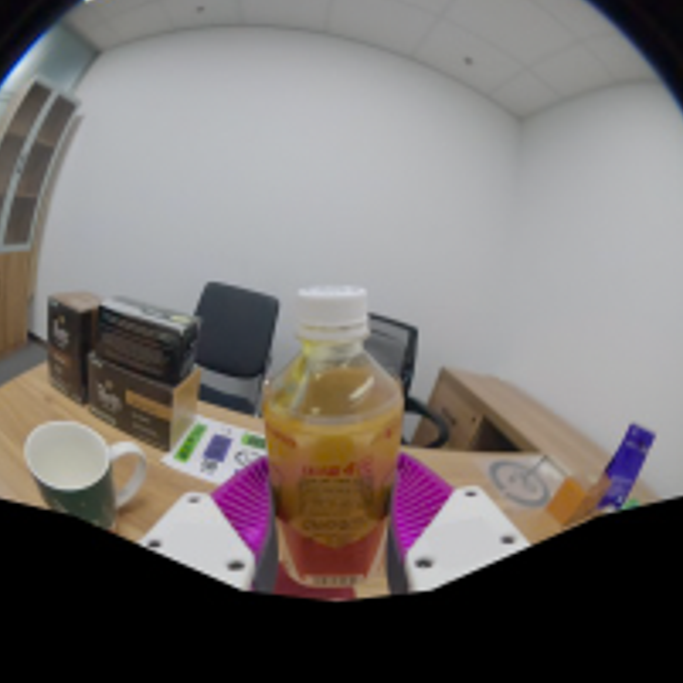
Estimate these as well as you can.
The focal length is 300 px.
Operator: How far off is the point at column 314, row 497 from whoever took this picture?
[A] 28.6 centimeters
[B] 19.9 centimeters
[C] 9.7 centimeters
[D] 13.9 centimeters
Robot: C
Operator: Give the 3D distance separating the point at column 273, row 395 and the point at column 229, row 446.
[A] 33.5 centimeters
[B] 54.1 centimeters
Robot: A
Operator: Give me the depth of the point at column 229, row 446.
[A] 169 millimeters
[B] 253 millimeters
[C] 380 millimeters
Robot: C
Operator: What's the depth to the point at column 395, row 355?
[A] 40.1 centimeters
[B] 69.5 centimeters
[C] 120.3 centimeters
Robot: C
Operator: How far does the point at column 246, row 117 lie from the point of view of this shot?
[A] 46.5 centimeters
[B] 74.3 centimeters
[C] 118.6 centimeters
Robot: C
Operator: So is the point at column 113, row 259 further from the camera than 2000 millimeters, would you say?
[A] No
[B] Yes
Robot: A
